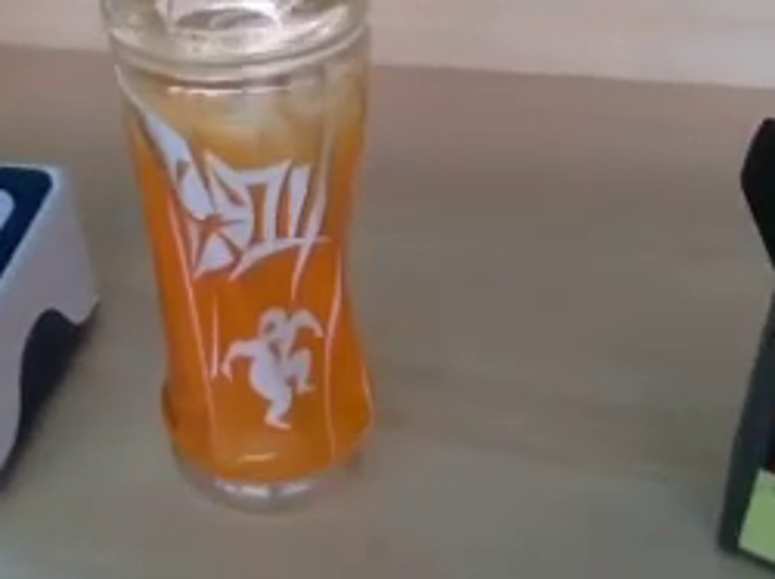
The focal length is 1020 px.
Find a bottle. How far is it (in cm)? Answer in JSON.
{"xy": [234, 4], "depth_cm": 25.5}
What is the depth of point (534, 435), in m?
0.36
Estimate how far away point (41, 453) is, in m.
0.37
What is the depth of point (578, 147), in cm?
51.7
